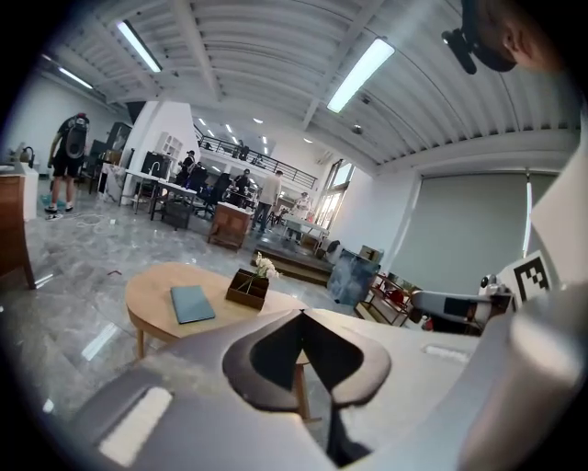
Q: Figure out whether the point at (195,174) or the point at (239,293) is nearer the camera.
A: point at (239,293)
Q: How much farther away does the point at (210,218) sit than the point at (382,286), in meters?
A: 0.84
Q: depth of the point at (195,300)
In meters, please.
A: 0.50
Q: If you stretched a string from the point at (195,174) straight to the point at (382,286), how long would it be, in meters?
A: 4.48
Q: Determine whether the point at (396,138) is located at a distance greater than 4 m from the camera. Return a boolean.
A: false
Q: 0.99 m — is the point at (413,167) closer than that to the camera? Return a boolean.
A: false
